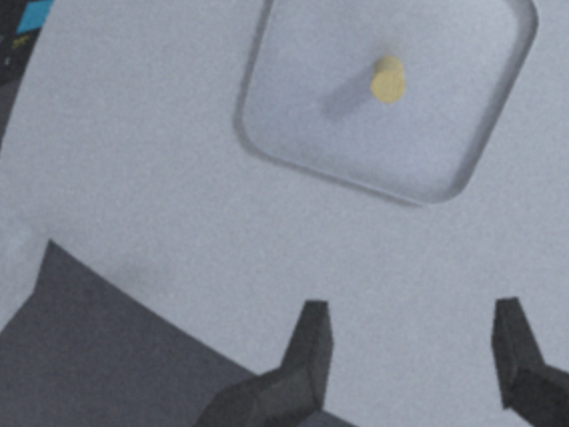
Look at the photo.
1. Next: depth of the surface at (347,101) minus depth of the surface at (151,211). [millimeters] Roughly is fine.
-108 millimeters
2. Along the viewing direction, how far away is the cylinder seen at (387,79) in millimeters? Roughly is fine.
370 millimeters
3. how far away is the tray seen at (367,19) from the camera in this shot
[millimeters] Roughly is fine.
417 millimeters
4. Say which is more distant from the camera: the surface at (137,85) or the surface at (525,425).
the surface at (525,425)
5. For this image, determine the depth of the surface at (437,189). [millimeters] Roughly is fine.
481 millimeters
